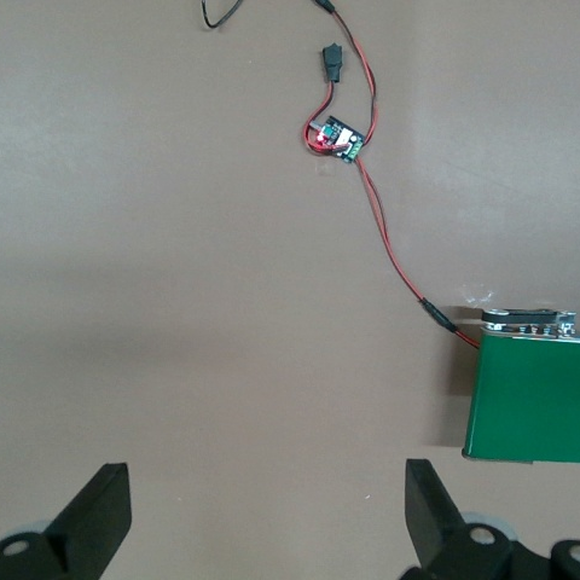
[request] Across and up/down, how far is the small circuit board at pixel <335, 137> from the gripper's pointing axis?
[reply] right 5.0 cm and up 21.0 cm
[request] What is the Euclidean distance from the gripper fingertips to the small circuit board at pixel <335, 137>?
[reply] 44.9 cm
